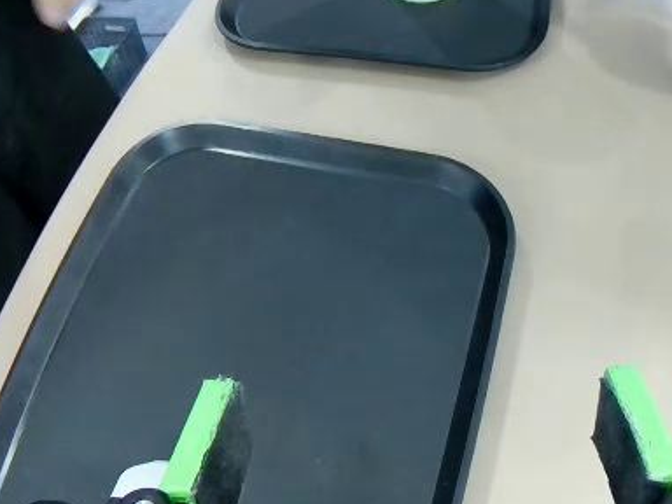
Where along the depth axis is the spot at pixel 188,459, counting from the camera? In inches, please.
4.5 inches
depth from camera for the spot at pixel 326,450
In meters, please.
0.314 meters
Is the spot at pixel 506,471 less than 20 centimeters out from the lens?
No
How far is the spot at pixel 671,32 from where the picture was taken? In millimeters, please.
434 millimeters
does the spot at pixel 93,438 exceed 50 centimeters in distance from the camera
No
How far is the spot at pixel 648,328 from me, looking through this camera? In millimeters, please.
322 millimeters
